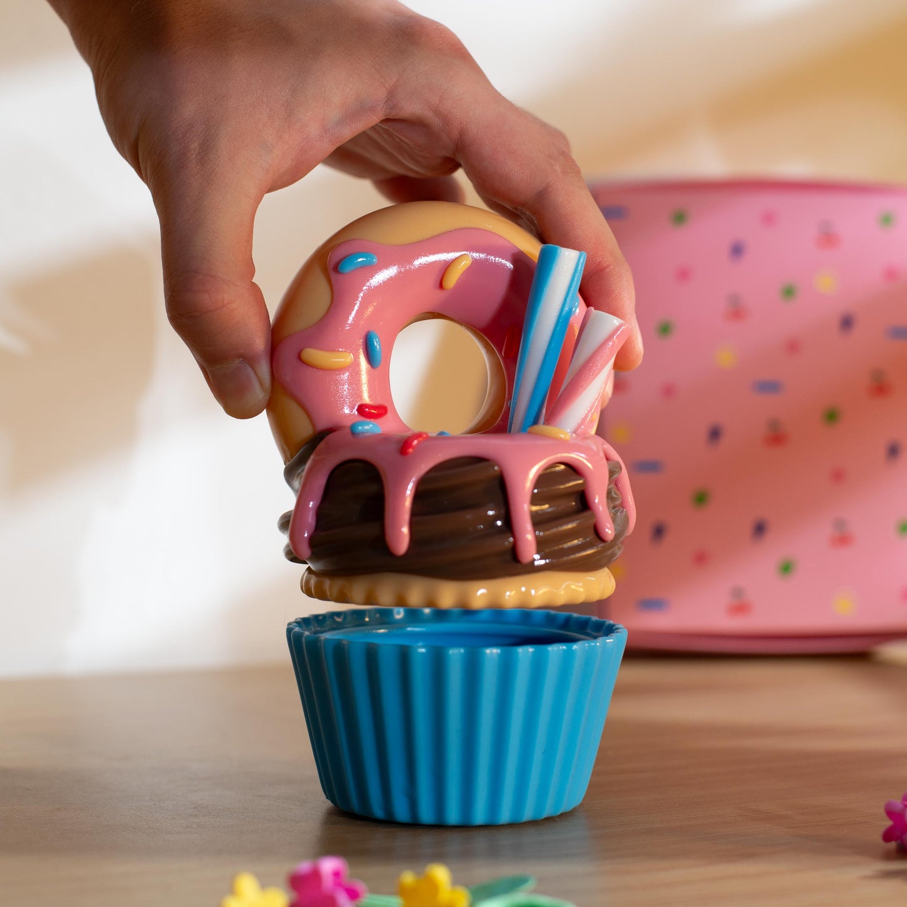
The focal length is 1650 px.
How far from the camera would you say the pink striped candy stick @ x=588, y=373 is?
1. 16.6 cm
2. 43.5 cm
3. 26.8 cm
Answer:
2. 43.5 cm
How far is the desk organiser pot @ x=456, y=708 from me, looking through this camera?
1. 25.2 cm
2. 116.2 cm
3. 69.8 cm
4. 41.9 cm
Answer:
4. 41.9 cm
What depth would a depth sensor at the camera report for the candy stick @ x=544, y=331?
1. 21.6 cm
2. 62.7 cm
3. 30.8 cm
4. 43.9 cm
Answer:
4. 43.9 cm
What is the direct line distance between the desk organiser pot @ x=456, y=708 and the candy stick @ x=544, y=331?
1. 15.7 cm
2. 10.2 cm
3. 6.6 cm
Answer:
2. 10.2 cm
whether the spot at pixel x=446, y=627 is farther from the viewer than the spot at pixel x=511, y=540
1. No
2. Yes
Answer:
2. Yes
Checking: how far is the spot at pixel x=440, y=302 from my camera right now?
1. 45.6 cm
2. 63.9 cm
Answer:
1. 45.6 cm
